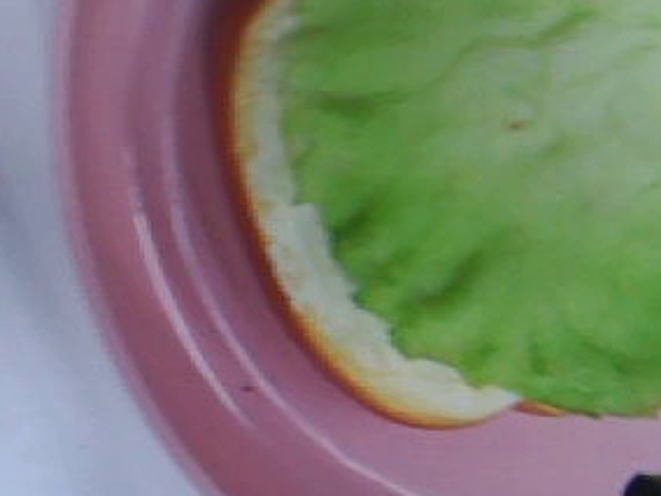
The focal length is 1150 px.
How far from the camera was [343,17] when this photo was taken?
21.0 cm

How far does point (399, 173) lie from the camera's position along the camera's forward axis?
0.701ft

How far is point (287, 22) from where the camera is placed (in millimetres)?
211

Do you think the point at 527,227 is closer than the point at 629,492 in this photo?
No

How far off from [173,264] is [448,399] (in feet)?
0.19

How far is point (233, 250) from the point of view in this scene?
229 mm

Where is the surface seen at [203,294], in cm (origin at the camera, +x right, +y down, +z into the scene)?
(-2.5, 0.9, 22.9)

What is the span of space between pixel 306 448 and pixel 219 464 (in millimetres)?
21

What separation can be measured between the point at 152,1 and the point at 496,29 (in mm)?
65

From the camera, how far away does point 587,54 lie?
219 mm

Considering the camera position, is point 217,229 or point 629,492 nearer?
point 629,492

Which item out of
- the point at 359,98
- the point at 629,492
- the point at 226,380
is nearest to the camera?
the point at 629,492

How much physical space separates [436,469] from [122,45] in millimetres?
109

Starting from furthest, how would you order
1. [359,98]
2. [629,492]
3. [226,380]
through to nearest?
[226,380] → [359,98] → [629,492]

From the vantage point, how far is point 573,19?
8.57 inches

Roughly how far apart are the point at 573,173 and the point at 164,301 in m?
0.08

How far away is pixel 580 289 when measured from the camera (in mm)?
224

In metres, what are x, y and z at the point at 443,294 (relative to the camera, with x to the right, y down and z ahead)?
(0.021, 0.009, 0.218)

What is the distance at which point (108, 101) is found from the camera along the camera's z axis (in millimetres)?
218

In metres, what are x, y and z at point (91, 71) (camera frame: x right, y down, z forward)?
(-0.045, -0.034, 0.213)

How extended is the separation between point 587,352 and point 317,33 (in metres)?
0.08

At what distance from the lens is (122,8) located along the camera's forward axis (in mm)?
219

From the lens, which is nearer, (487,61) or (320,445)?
(487,61)
